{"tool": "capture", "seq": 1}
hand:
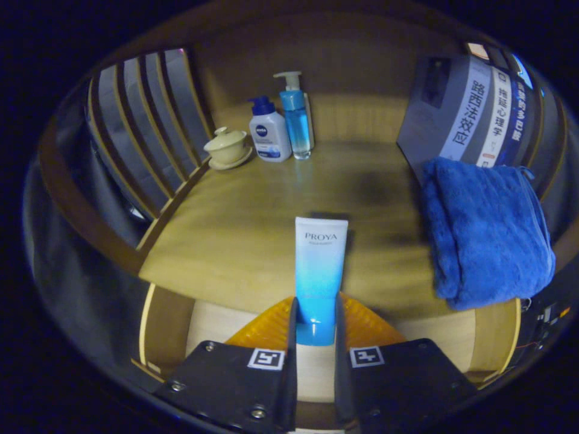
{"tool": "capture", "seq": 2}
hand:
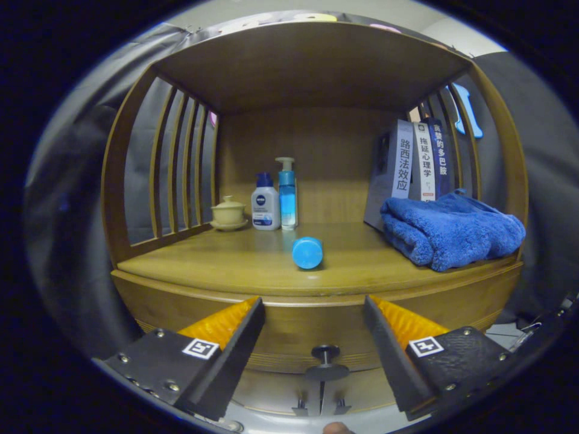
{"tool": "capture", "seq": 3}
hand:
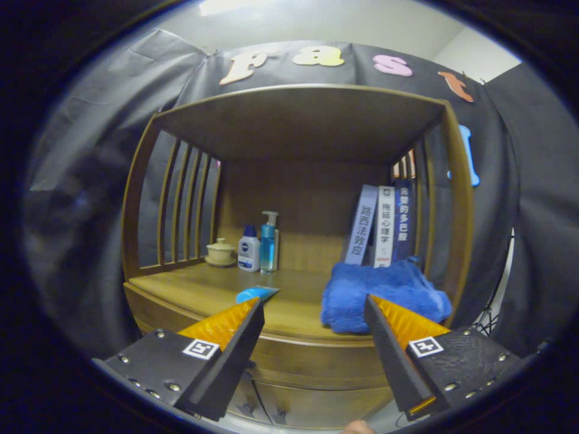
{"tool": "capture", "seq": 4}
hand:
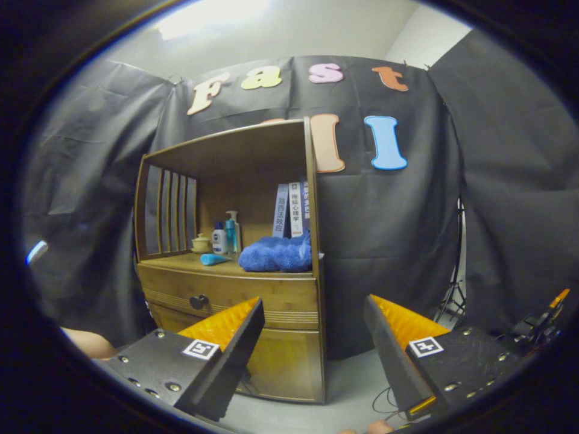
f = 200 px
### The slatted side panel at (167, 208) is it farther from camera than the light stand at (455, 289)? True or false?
false

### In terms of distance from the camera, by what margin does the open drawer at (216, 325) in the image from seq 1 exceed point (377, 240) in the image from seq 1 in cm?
That's about 6.0cm.

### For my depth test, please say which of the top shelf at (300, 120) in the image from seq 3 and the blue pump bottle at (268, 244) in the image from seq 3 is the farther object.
The blue pump bottle.

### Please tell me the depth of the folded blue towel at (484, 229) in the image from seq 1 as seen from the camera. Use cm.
I'd estimate 10.9cm.

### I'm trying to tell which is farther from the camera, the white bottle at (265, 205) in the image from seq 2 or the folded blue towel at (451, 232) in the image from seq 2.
The white bottle, I'd say.

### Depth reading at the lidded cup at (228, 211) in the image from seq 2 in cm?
The camera is 44.3cm from the lidded cup at (228, 211) in the image from seq 2.

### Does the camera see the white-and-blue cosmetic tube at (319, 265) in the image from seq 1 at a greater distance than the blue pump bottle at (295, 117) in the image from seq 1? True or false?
false

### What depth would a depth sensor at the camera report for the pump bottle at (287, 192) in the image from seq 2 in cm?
Close to 44.8cm.

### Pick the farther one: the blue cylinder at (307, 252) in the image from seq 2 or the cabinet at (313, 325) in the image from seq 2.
I think the blue cylinder.

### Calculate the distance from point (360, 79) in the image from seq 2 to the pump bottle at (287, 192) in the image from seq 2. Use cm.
Approximately 35.2cm.

